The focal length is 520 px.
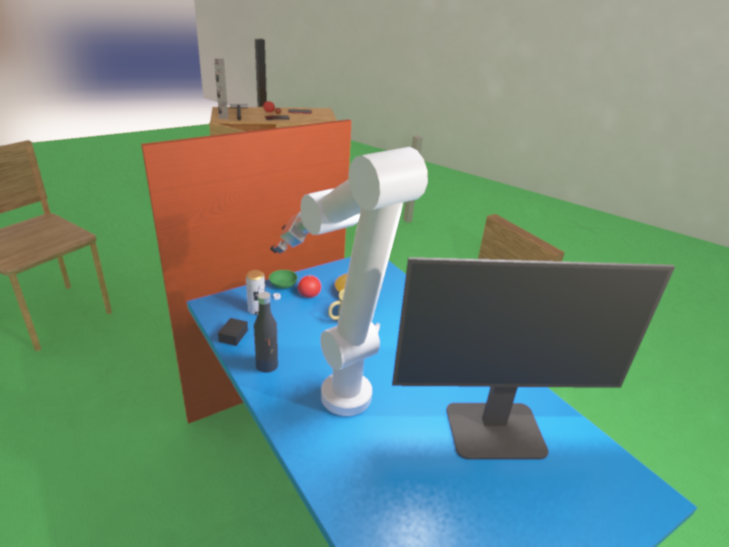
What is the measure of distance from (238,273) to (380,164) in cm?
121.8

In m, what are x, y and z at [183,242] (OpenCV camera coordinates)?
(-0.620, -0.108, 1.794)

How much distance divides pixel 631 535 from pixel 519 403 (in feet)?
1.224

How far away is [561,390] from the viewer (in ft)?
8.299

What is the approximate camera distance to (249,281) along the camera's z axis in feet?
5.039

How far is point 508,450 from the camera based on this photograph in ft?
3.986

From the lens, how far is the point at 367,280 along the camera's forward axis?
105.9cm

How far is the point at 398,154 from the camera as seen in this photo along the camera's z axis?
919 mm

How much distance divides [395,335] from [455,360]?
1.425 feet

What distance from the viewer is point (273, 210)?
193.2cm

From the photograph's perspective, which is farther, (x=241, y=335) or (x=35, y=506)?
(x=35, y=506)

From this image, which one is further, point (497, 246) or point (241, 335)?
point (497, 246)

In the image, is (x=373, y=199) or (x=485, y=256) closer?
(x=373, y=199)

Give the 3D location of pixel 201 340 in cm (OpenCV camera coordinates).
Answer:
(-63.3, 26.1, 203.8)

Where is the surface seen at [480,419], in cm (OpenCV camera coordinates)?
(28.6, 36.0, 129.0)

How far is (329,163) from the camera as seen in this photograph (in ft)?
6.456

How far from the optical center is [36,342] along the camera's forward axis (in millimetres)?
2500

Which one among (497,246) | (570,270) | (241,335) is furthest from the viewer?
(497,246)

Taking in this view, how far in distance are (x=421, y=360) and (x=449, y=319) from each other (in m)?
0.121

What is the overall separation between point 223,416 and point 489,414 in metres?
1.384

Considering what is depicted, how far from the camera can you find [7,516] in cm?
181.9

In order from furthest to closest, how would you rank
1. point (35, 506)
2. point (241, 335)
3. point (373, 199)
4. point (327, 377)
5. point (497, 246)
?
1. point (497, 246)
2. point (35, 506)
3. point (241, 335)
4. point (327, 377)
5. point (373, 199)

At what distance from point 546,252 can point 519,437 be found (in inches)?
57.72
